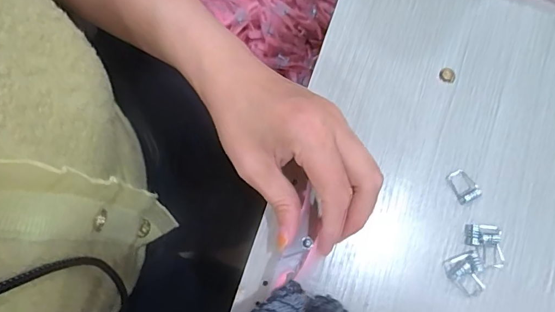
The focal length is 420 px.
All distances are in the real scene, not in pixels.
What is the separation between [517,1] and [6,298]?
388mm

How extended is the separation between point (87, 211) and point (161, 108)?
0.277 meters

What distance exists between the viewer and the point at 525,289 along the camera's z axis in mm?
279

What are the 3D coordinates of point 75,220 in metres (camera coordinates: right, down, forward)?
(-0.116, 0.037, 0.246)

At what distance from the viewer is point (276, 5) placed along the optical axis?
712 millimetres

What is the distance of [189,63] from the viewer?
0.271 metres

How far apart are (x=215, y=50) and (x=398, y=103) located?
0.442 feet

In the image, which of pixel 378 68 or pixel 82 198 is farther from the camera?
pixel 378 68

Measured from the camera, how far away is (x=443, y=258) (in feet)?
0.925

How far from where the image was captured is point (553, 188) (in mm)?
294

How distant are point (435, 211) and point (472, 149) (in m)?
0.053

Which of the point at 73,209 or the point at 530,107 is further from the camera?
the point at 530,107

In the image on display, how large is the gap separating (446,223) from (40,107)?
25.6 cm

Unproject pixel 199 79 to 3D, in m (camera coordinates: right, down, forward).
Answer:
(-0.049, -0.049, 0.269)

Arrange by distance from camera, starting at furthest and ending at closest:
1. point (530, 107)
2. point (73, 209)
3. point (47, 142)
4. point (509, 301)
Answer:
point (530, 107) → point (509, 301) → point (73, 209) → point (47, 142)

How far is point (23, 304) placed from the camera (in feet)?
0.691

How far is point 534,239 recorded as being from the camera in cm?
28.5

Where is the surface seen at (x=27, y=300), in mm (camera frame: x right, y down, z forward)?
(-124, 72, 212)

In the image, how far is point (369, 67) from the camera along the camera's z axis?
309 millimetres

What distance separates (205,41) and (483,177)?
8.36 inches

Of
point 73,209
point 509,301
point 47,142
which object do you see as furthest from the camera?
point 509,301

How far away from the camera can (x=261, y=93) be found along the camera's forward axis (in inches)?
9.88

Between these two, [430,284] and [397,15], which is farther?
[397,15]
